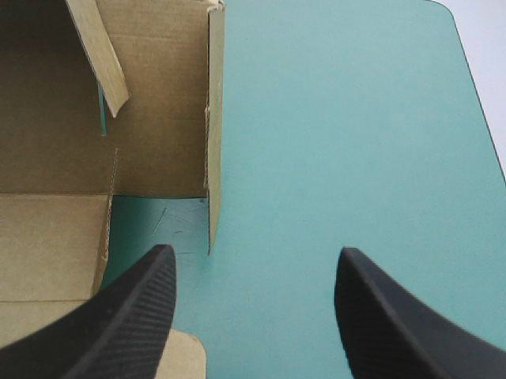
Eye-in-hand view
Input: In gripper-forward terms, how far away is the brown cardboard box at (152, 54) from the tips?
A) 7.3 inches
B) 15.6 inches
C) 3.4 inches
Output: A
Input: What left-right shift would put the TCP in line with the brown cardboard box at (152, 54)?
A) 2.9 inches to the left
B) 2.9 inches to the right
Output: A
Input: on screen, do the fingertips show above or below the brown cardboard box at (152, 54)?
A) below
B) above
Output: A
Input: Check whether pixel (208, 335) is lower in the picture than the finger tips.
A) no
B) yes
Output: B
